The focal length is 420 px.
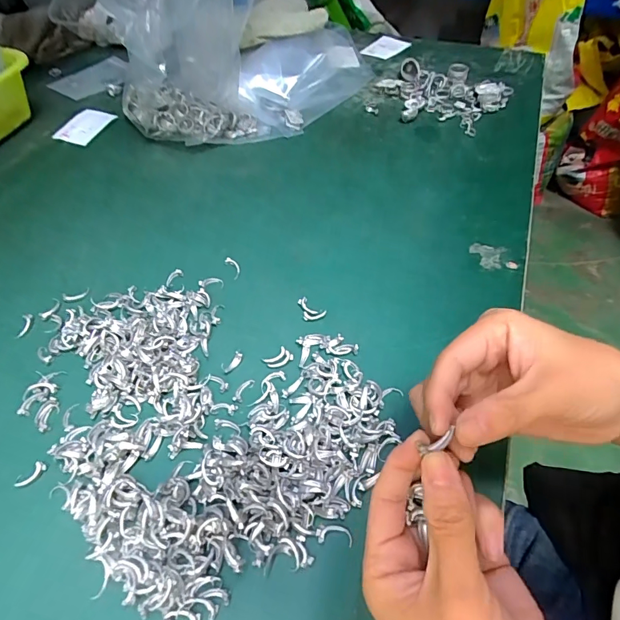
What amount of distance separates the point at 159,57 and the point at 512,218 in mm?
438

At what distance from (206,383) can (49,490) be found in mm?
122

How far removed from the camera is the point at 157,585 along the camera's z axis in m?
0.240

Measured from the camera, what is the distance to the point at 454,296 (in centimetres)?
37.1

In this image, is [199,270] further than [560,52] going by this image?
No

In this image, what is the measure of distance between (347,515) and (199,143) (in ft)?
1.490

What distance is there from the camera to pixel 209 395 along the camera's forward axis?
1.040 feet

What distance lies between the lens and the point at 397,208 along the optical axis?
17.40 inches

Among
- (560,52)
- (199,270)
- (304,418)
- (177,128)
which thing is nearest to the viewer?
(304,418)

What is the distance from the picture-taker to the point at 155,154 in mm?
518

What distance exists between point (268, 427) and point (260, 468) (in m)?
0.031

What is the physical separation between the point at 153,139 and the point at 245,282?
0.276m

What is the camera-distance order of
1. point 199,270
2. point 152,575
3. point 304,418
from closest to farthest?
point 152,575 → point 304,418 → point 199,270

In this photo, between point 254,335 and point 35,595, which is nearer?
point 35,595

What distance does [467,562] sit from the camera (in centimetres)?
15.9

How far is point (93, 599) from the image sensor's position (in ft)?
0.803

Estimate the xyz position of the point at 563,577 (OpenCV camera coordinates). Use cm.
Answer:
(20.4, 21.5, 33.6)

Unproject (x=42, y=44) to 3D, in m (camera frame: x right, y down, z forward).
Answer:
(-0.432, -0.428, 0.675)

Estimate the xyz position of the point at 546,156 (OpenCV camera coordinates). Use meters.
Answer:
(0.848, -0.549, 1.496)

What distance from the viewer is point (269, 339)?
13.79 inches

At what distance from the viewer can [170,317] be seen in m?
0.356

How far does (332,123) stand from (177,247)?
0.282 m

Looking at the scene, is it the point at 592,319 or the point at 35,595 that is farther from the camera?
the point at 592,319
